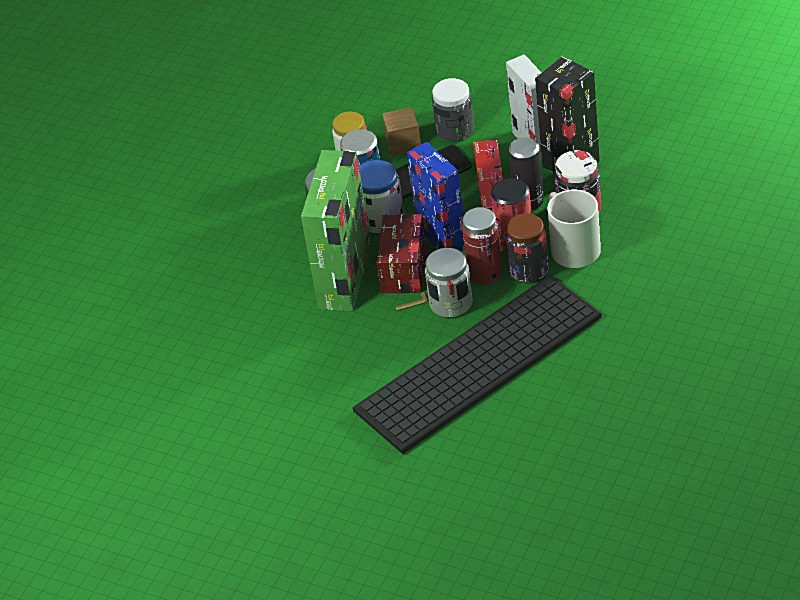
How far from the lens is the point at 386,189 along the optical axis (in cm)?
409.0

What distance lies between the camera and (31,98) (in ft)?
14.854

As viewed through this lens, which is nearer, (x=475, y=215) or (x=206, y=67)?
(x=475, y=215)

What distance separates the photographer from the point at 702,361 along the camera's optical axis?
12.682 ft

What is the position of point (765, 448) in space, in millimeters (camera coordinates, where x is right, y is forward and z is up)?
(578, 3721, -235)

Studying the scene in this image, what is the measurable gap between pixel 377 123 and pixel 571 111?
442 millimetres

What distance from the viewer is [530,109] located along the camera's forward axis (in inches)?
164.30

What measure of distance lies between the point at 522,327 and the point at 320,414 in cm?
37.2

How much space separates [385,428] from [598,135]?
788mm

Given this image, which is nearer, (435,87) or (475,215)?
(475,215)

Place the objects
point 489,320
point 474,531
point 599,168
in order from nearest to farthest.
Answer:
point 474,531 < point 489,320 < point 599,168

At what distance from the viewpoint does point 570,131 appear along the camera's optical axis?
411.2 cm

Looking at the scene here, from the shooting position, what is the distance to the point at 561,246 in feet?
13.196

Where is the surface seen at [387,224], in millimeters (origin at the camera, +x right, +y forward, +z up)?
(-22, 4065, 131)

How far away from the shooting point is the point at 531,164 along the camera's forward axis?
4.079m

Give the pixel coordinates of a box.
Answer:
(566, 111)

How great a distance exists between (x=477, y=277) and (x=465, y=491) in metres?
0.458

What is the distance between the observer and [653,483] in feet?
12.125
